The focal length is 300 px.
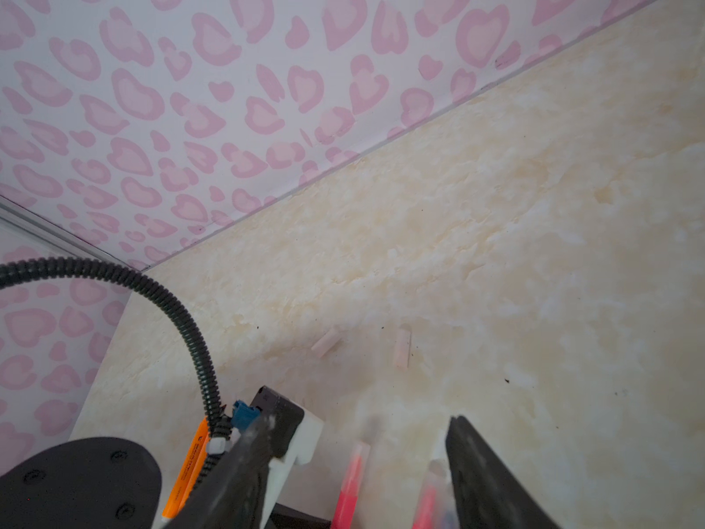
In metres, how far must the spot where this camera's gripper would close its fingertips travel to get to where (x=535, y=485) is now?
0.202

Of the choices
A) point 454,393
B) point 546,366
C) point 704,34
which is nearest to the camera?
point 546,366

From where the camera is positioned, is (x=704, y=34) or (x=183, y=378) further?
(x=183, y=378)

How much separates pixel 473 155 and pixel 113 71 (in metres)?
0.538

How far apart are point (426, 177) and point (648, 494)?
0.353 meters

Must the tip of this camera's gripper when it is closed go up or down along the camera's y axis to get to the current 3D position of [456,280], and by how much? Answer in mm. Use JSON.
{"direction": "up", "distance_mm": 35}

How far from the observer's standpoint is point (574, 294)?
25.7 cm

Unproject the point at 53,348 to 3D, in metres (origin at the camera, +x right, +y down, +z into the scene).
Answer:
(-0.619, 0.162, 0.621)

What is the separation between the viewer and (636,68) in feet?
1.110

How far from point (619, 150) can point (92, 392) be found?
0.886m

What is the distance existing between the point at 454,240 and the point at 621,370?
181mm

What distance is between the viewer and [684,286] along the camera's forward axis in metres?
0.224

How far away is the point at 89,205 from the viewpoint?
62.5cm

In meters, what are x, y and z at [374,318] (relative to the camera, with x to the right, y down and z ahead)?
(0.026, 0.060, 0.345)

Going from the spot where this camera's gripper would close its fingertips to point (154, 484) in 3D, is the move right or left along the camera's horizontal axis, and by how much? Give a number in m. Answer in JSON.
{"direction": "left", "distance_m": 0.094}

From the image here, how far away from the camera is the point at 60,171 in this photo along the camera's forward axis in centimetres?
56.3

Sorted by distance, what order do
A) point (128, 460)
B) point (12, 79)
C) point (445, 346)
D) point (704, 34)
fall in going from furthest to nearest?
point (12, 79) → point (704, 34) → point (445, 346) → point (128, 460)

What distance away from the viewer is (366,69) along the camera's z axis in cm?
45.6

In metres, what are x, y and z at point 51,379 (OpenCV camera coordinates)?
(-0.608, 0.217, 0.604)

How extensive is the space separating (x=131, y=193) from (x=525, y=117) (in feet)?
2.333

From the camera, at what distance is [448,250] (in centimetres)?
34.1

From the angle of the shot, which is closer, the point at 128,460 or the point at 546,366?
the point at 128,460

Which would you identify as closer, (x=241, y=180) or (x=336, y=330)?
(x=336, y=330)

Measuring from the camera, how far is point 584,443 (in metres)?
0.209

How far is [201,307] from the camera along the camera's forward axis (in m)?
0.533

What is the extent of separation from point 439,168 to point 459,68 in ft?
0.562

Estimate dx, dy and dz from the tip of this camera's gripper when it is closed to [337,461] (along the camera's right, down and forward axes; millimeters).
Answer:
(-14, 128, 192)
